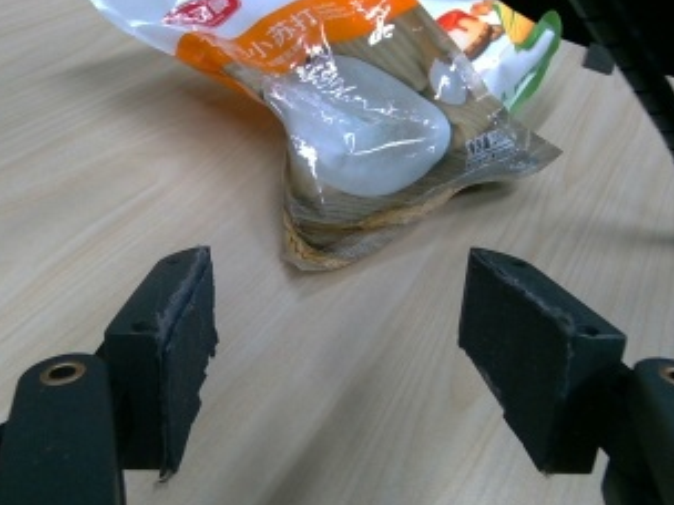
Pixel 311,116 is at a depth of 21 centimeters.
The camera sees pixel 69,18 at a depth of 31 centimeters.
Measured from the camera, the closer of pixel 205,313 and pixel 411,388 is pixel 205,313.
